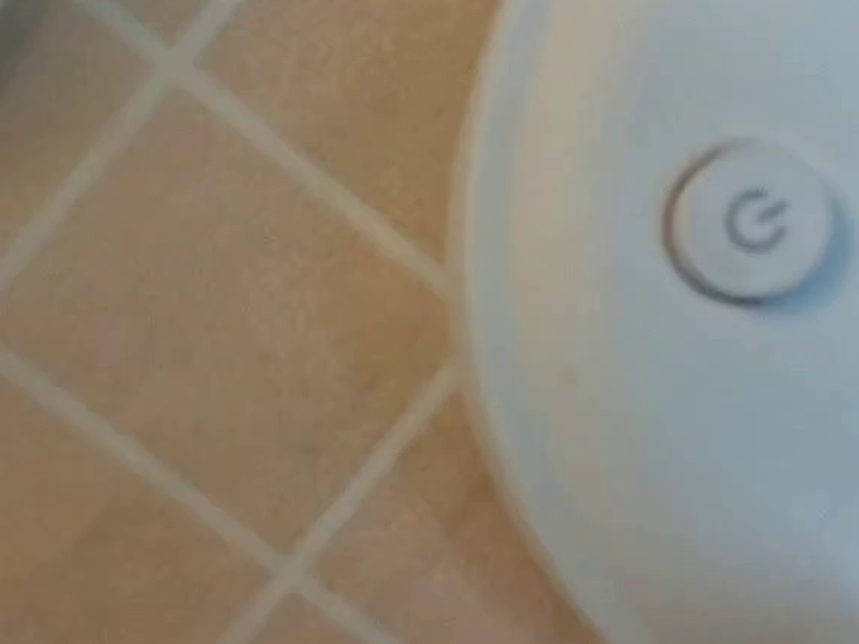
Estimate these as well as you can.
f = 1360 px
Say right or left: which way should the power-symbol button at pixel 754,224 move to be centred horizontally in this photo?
left
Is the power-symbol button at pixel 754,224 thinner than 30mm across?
Yep.
